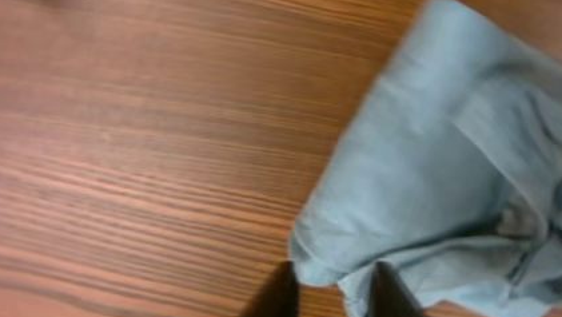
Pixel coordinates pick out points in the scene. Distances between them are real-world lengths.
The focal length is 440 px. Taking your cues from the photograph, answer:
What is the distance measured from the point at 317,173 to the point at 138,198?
0.385 feet

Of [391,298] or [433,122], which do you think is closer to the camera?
[391,298]

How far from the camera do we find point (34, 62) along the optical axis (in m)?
0.264

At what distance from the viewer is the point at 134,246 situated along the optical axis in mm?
315

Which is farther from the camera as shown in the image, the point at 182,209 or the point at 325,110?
the point at 182,209

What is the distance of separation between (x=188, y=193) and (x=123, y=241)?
2.38 inches

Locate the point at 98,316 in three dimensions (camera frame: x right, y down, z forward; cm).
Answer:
(-13.2, 11.4, 34.4)

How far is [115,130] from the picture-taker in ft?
0.912

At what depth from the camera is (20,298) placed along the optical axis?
34.0 centimetres

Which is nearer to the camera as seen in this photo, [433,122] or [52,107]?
[433,122]

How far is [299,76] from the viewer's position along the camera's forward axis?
0.255m

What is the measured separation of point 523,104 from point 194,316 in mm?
272

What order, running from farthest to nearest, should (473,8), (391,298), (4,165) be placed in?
(4,165)
(473,8)
(391,298)

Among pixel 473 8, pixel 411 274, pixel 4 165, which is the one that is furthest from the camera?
pixel 4 165

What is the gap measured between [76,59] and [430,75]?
204mm

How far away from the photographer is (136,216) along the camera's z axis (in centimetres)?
30.4

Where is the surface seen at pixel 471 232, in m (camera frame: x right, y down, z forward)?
(0.115, 0.045, 0.252)

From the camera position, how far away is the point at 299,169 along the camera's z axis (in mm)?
280

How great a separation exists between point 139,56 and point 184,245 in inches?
5.13

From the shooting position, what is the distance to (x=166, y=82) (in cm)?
26.3

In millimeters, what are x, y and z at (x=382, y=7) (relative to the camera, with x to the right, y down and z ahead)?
(57, -85, 234)

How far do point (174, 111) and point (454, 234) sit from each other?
184 mm

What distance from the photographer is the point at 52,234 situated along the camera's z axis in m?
0.314
